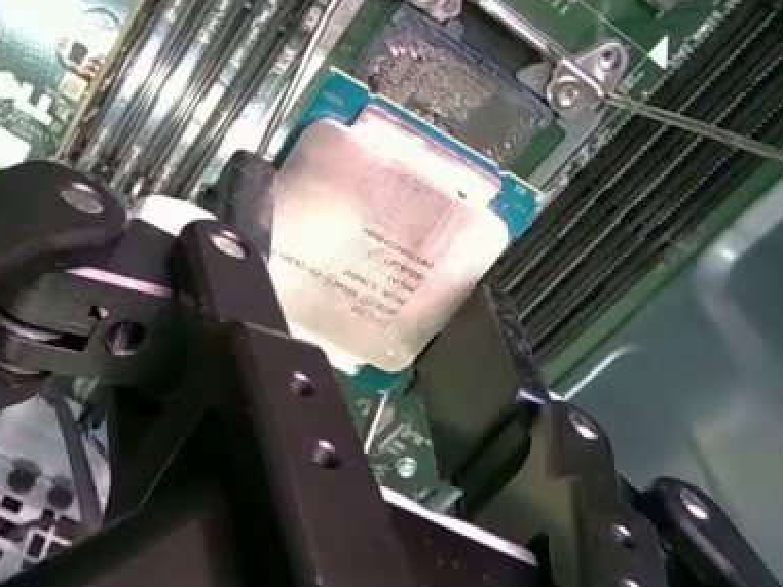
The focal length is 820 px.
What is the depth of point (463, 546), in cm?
9.0
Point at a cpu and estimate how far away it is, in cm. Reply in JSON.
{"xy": [383, 251], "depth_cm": 14.6}
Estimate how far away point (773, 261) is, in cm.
22.1
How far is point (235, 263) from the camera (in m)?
0.108
